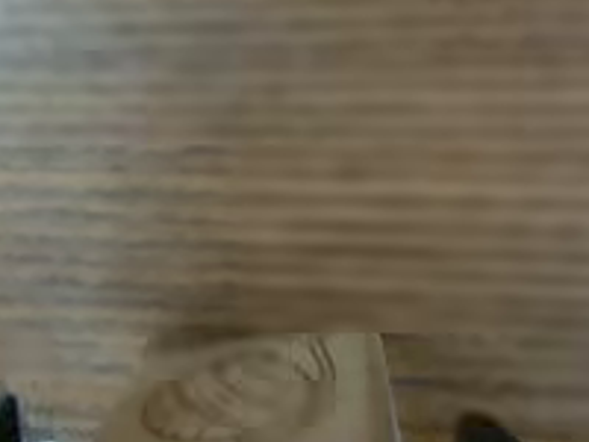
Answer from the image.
what is distance of the surface at (151, 363) to the camera
I need it in meters. Reply in plain English.
Seen from the camera, the surface at (151, 363) lies at a depth of 0.107 meters.

the depth at the surface at (516, 325) (meters)? Reply in plain English.
The surface at (516, 325) is at a depth of 0.110 meters.

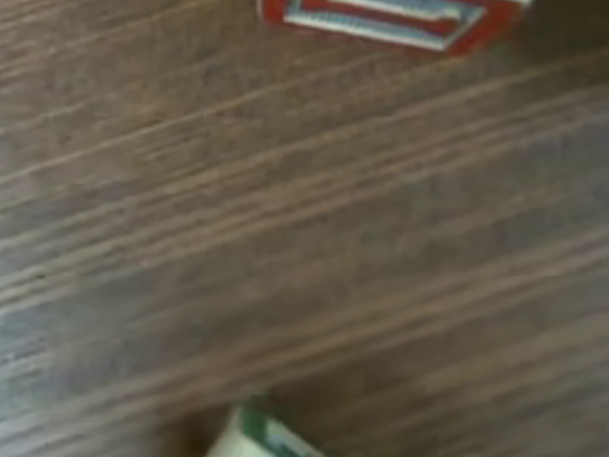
what is distance of the surface at (505, 376) to the camera
I need it in meters. Reply in plain English.
Seen from the camera, the surface at (505, 376) lies at a depth of 0.118 meters.

the depth at the surface at (125, 75) (meters)? Reply in plain English.
The surface at (125, 75) is at a depth of 0.114 meters.

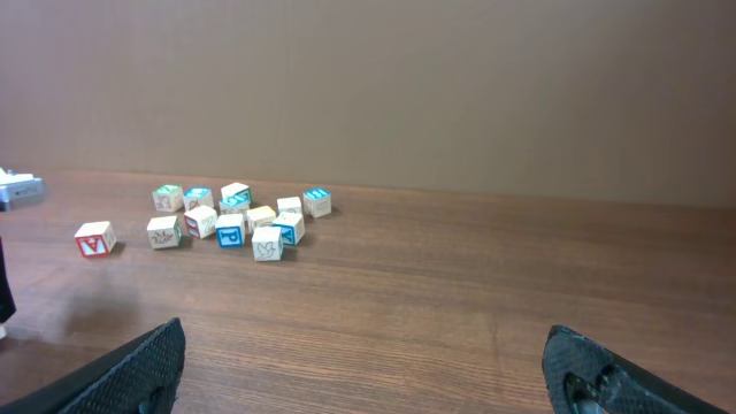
what is distance of the plain tan wall at pixel (461, 79) to the camera
I need it in meters. Reply in plain English.
Seen from the camera, the plain tan wall at pixel (461, 79) lies at a depth of 0.538 meters.

the depth at the red-faced cube at pixel (94, 239) (meters)? Reply in plain English.
The red-faced cube at pixel (94, 239) is at a depth of 0.439 meters.

